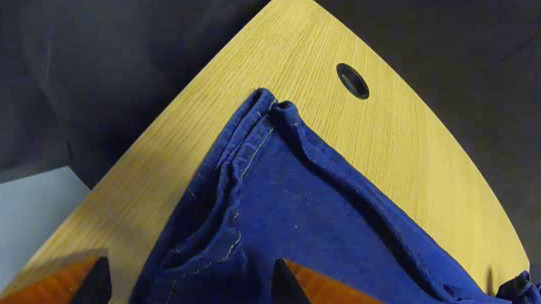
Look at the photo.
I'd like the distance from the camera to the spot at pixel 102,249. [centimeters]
About 13.6 cm.
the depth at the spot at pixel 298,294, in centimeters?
It's 11.3 cm away.
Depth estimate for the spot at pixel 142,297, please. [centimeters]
Approximately 13.5 cm.
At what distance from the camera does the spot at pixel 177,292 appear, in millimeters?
144 mm or so.
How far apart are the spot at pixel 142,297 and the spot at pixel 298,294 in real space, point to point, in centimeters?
The distance is about 7.9 cm.
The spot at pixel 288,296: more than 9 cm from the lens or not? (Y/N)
Y
